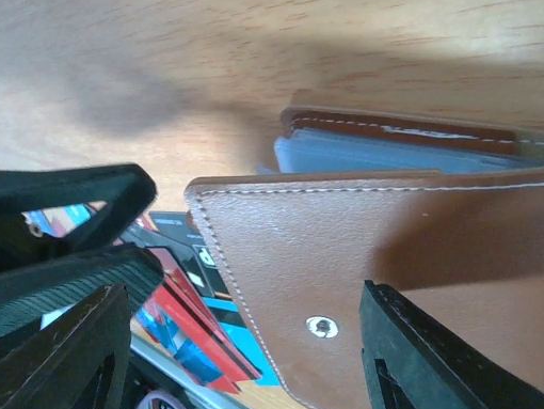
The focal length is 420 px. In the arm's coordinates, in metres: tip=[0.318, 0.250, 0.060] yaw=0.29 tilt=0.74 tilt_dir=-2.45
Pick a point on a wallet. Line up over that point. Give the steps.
Wallet: at (460, 214)
Spot straight below the gripper: (280, 267)
Offset right in the image: about 0.029 m
Offset up in the image: about 0.030 m
Image right, in the arm's axes = (cos(yaw), sin(yaw)) = (cos(0.29), sin(0.29)) = (0.958, 0.286)
Image up, in the arm's axes = (-sin(yaw), cos(yaw)) = (-0.286, 0.958)
Move = offset right * image right + offset up * image up = 0.029 * (0.958, 0.286) + 0.030 * (-0.286, 0.958) = (0.019, 0.037) m
Target = tip + move = (0.318, 0.250) + (0.019, 0.037) = (0.337, 0.287) m
Length of the move = sqrt(0.019^2 + 0.037^2) = 0.042 m
Lined up before moving (within 0.02 m)? 0.042 >= 0.02, so no
